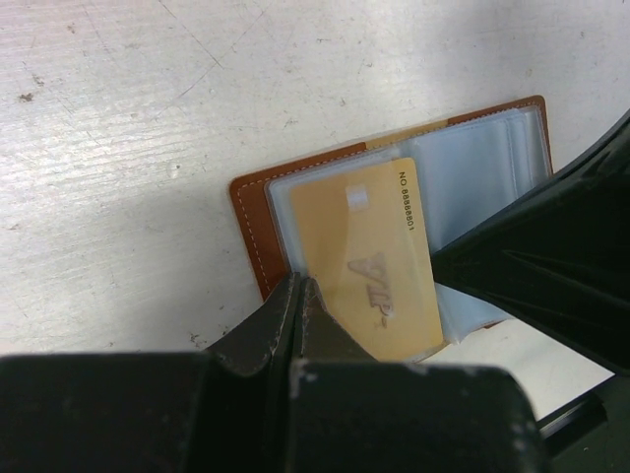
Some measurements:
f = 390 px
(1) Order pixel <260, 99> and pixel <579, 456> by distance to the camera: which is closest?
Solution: Pixel <260, 99>
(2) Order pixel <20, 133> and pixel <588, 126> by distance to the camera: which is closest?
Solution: Pixel <20, 133>
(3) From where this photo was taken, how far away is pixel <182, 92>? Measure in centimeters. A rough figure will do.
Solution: 13 cm
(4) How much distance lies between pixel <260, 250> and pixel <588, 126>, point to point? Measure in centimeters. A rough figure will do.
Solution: 19 cm
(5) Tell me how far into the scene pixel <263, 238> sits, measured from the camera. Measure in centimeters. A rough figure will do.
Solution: 15 cm
